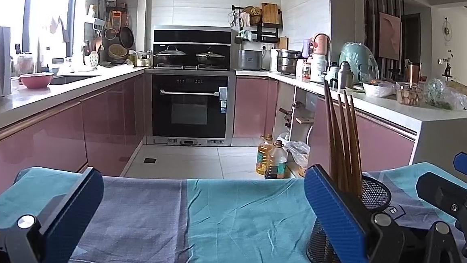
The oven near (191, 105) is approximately 0.87m in width.
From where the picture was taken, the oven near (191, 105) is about 2.47m away.
